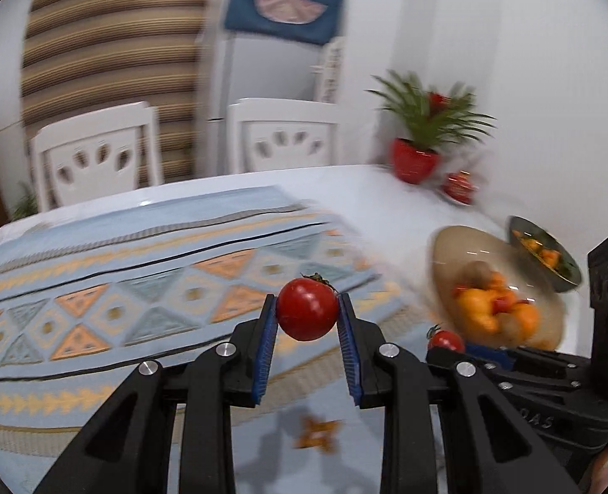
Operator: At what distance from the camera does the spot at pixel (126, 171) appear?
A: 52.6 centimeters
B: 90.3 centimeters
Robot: A
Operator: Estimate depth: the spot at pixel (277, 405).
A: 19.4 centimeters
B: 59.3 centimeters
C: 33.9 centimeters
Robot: A
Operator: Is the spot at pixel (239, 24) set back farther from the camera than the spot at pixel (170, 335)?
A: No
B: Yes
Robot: B
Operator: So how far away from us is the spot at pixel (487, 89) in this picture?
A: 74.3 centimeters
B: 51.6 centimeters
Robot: B
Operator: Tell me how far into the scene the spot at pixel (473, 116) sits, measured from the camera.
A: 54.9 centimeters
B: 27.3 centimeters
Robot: A
